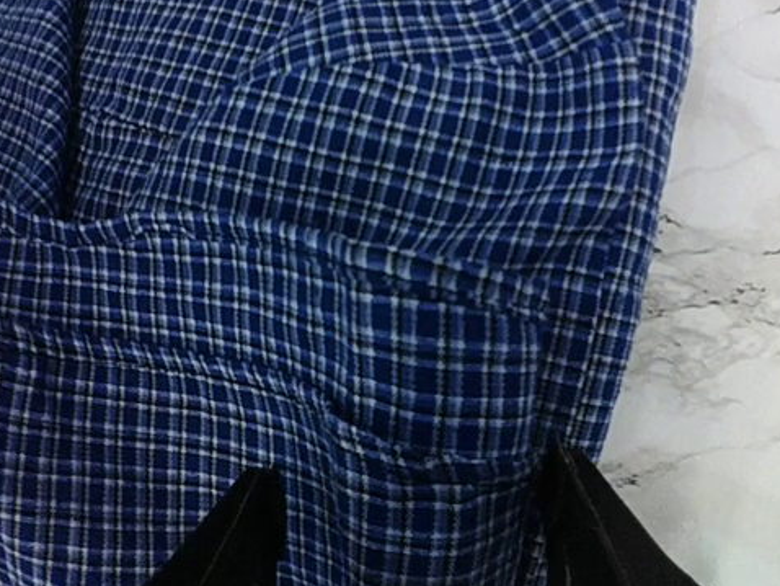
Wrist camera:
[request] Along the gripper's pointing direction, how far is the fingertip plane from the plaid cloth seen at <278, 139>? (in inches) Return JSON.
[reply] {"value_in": 2.2}
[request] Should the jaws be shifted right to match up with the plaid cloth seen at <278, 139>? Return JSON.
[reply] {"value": false}
